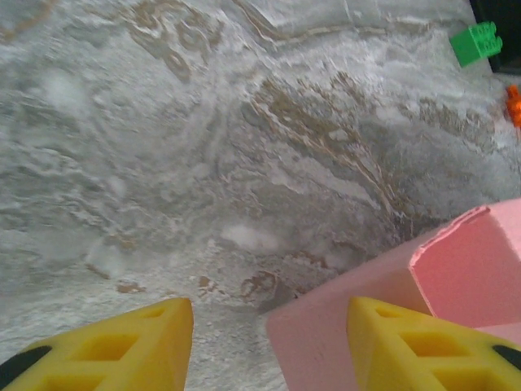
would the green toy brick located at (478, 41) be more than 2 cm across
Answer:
Yep.
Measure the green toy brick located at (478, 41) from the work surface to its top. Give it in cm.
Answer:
2.2
